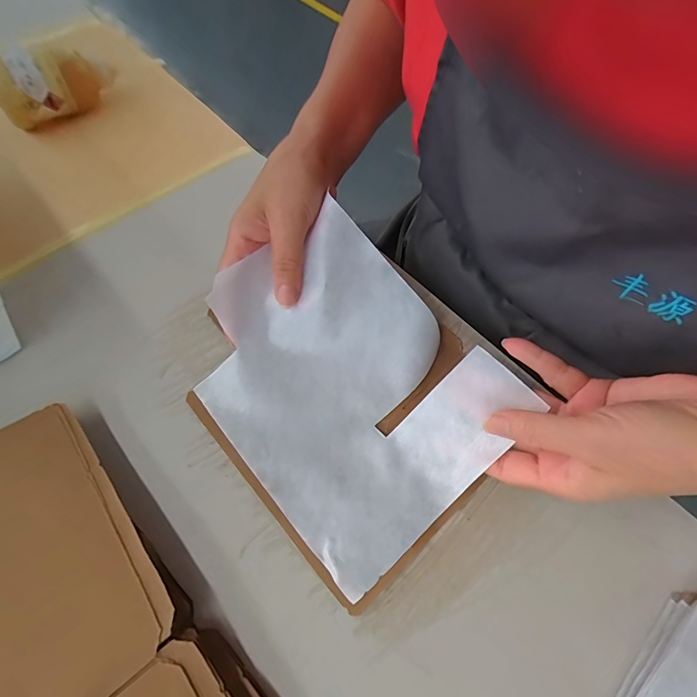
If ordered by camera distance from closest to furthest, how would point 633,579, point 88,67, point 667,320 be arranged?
point 667,320, point 633,579, point 88,67

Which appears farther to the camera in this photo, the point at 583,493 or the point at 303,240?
the point at 303,240

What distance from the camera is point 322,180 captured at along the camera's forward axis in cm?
28.2

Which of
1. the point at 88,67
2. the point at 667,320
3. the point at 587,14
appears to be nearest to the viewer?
the point at 587,14

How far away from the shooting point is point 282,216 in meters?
0.268

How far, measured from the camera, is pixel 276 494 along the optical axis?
26.4 centimetres

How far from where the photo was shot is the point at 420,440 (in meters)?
0.271

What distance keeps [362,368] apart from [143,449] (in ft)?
0.556

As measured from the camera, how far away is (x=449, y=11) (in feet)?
0.662

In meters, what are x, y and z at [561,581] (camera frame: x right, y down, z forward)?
(0.135, 0.148, 0.244)

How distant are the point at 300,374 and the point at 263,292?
71mm

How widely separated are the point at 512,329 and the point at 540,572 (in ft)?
0.569

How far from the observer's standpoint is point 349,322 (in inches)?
11.80

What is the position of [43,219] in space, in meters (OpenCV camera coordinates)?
(-0.415, -0.175, 0.524)

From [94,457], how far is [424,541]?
0.736ft

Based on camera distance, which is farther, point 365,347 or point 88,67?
point 88,67

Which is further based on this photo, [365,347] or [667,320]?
[365,347]

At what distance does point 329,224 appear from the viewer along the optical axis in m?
0.281

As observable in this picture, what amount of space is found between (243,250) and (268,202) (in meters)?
0.039

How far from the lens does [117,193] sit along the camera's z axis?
61.3 cm

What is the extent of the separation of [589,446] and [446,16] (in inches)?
9.28

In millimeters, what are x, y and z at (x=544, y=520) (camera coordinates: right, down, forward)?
(131, 115, 259)

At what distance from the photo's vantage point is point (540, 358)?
0.809 ft
